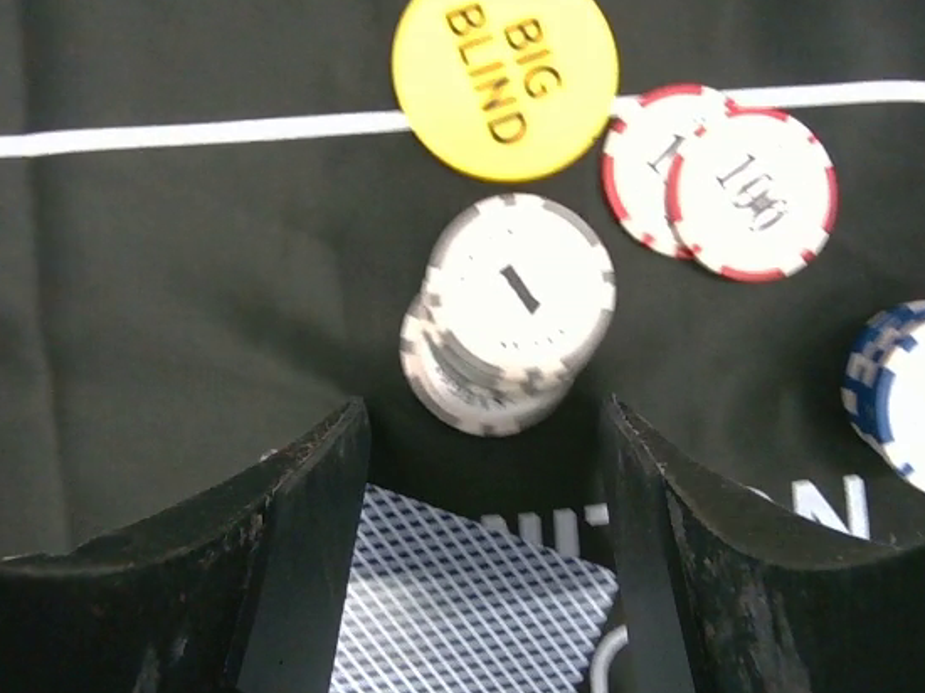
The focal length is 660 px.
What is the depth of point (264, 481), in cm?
9.9
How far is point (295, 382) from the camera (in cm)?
15.1
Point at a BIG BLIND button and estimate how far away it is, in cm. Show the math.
Pixel: (503, 68)
Endpoints: (411, 123), (600, 10)
Size in the image = √((600 − 411)² + (123 − 10)²) = 220 px
Physical size ≈ 5.0 cm
Distance from the camera = focal length × physical size / size in the image = 660 × 5.0 / 220 = 15.0 cm
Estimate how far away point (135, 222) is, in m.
0.148
